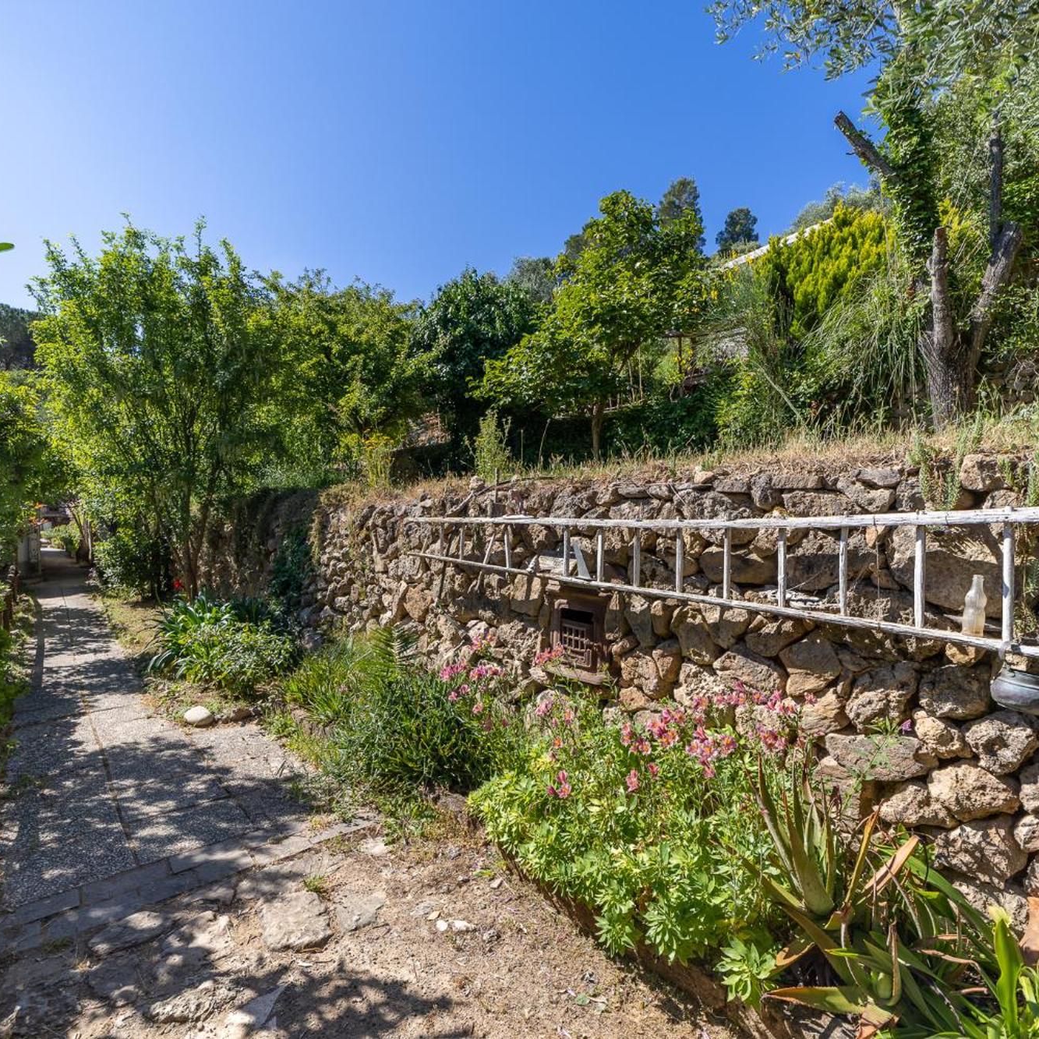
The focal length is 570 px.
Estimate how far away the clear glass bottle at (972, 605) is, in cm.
186.9
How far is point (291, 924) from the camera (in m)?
2.74
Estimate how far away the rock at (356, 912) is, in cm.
282.8
